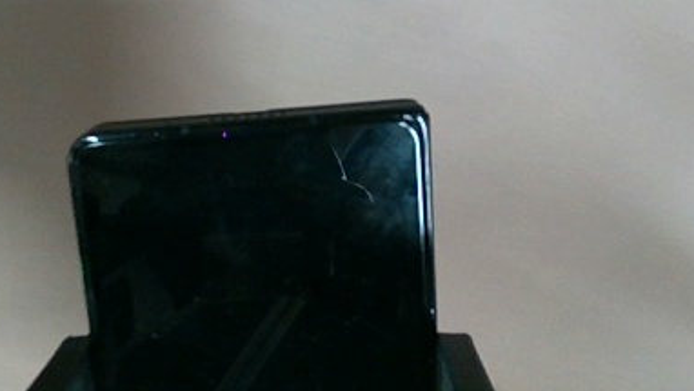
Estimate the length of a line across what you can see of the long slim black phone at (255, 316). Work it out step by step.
True size ≈ 6.9 cm
Edge pixels: (91, 323), (432, 310)
Size in pixels = √((432 - 91)² + (323 - 310)²) = 341 px
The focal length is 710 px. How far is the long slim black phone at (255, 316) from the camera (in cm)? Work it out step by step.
Distance from the camera = focal length · true size / size in pixels = 710 · 6.9 / 341 = 14.4 cm
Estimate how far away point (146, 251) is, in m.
0.138
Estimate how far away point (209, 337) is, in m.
0.141
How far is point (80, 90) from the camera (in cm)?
27.0
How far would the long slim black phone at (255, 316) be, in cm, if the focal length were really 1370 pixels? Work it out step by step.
Distance from the camera = focal length · true size / size in pixels = 1370 · 6.9 / 341 = 27.7 cm
